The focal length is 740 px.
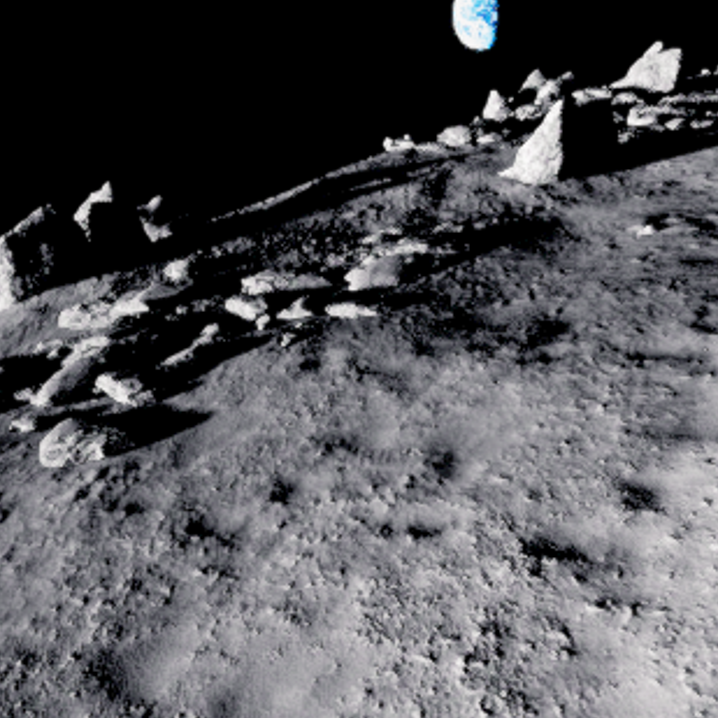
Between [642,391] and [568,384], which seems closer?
[642,391]

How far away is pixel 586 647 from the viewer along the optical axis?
484cm

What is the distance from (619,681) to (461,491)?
124 inches

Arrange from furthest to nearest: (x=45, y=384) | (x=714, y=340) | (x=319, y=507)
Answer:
(x=45, y=384) → (x=714, y=340) → (x=319, y=507)

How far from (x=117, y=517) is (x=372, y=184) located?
58.8 feet

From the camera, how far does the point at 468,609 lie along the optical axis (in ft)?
18.5

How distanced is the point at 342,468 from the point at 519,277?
7.11 metres

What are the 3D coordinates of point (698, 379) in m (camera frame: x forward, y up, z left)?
(8.27, -0.27, -3.82)

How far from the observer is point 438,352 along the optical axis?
38.7 feet

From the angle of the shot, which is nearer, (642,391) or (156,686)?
(156,686)

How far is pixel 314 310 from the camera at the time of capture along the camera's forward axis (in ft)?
49.1

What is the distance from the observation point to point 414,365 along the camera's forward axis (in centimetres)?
1145

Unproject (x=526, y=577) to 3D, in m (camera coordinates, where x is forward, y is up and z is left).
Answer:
(5.78, -1.78, -1.36)

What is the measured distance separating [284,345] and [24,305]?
10.3 metres

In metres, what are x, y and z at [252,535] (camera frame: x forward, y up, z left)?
(7.97, -1.96, 1.16)

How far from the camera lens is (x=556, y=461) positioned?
24.5ft

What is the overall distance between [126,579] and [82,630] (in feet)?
2.58

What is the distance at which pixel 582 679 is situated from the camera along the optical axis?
4.58m

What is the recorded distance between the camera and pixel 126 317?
56.4 feet

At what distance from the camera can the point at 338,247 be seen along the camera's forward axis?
776 inches

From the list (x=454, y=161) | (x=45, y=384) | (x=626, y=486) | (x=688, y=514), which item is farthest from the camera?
(x=454, y=161)

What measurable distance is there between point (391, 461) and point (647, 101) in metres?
30.5
